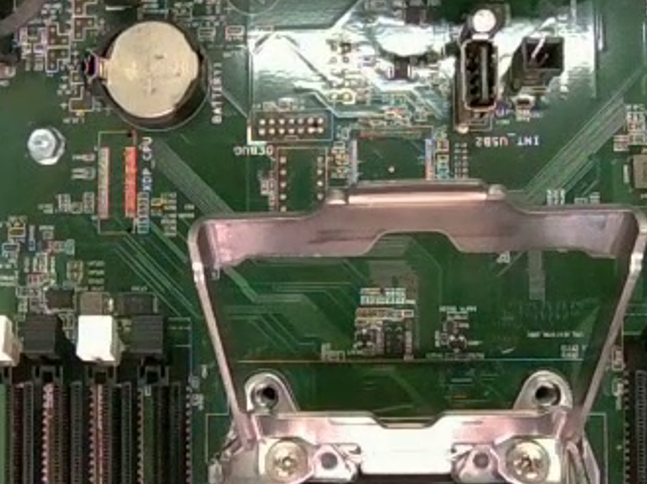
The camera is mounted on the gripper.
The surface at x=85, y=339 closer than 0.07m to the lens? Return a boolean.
false
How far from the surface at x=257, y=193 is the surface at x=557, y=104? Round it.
About 0.06m, straight-line.
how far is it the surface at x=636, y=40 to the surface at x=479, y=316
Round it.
Estimated: 0.06m.
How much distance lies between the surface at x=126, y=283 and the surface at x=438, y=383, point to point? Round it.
approx 0.07m
